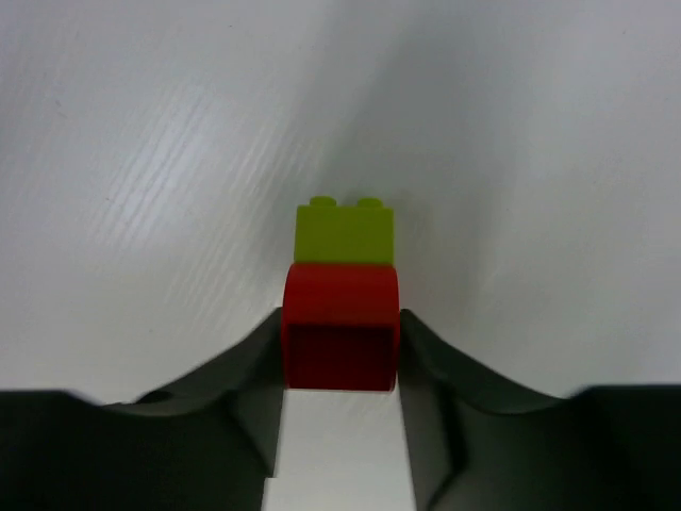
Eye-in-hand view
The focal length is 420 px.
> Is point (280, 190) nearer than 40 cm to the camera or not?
Yes
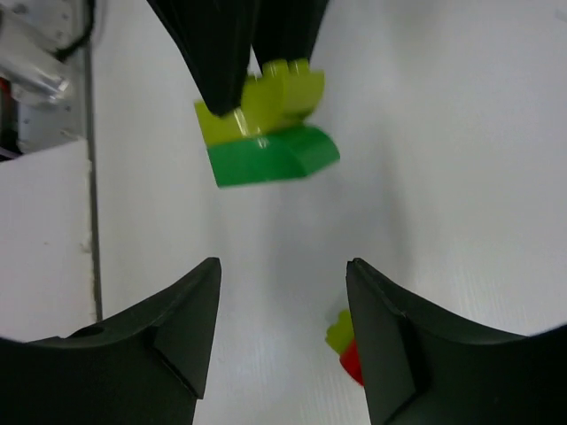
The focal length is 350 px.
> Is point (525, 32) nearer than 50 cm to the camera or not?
Yes
